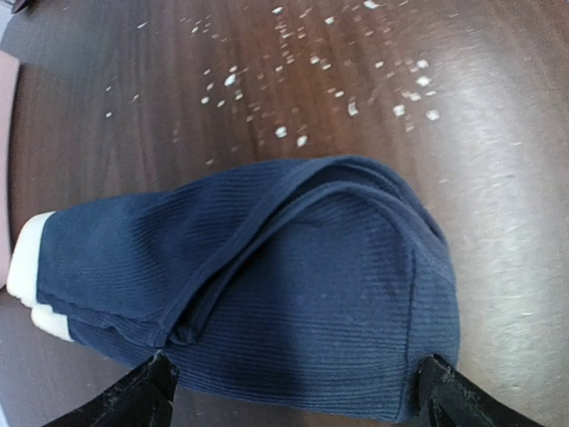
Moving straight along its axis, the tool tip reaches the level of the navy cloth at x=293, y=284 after 23mm.
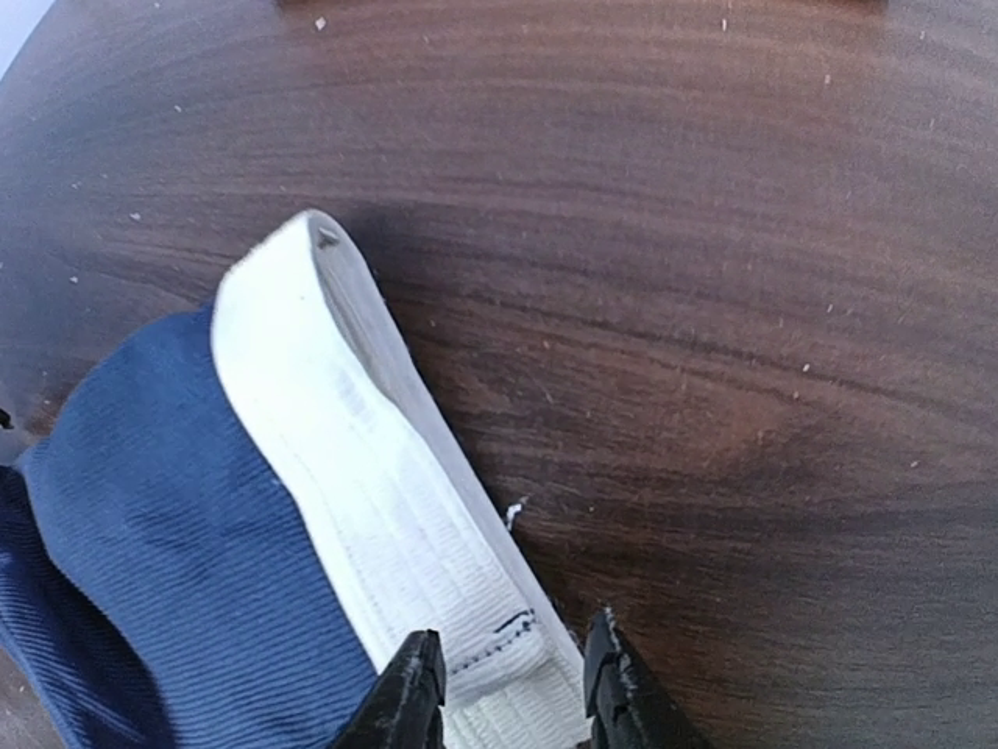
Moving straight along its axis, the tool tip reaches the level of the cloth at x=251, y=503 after 34mm.
